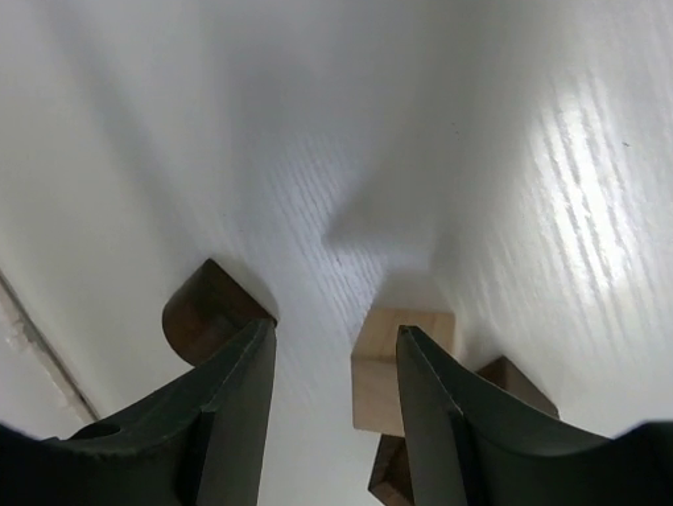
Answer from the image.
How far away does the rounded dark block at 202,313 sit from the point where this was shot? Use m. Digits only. 0.180
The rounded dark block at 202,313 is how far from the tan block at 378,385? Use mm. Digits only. 70
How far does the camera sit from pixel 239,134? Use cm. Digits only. 16.6
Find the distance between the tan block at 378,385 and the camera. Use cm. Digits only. 14.4
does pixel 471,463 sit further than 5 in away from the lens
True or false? false
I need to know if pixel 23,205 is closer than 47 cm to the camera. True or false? true
